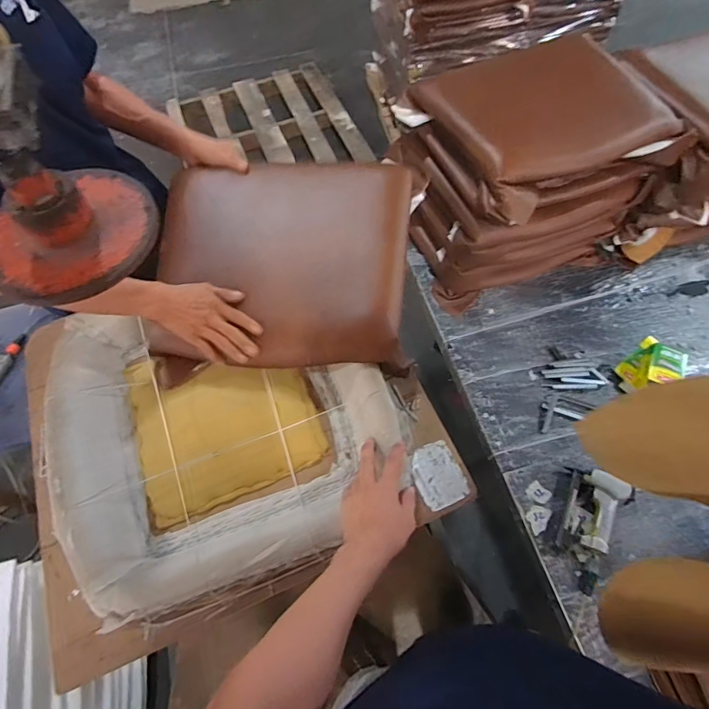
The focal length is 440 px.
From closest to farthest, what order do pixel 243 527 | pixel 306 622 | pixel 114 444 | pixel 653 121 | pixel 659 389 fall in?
pixel 306 622 < pixel 659 389 < pixel 243 527 < pixel 114 444 < pixel 653 121

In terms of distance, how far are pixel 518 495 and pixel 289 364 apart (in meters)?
0.605

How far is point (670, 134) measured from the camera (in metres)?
0.933

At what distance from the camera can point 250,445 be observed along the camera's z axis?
72.7cm

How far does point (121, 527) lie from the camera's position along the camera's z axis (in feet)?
2.224

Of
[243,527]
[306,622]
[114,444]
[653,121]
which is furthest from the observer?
[653,121]

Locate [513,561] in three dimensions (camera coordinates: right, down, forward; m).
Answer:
(0.584, 0.763, 1.620)

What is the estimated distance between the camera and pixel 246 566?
23.90 inches

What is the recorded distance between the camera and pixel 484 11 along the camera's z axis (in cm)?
187.6

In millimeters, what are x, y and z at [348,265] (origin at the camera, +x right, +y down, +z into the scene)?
(-11, -167, 826)

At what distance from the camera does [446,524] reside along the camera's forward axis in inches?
62.21

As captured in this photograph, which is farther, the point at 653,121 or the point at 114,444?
the point at 653,121

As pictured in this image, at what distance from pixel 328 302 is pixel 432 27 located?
5.716 feet

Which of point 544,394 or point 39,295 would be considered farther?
point 544,394

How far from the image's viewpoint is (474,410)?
1.079 meters

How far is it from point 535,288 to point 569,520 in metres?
0.604

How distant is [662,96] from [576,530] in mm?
986

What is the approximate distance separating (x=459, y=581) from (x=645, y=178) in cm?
117.8

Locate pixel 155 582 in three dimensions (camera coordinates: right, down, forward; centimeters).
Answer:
(-27.6, 31.7, 61.2)

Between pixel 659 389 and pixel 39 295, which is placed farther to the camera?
pixel 659 389

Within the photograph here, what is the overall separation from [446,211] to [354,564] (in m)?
0.873

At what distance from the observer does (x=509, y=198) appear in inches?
35.45

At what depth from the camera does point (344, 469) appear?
72.5 centimetres
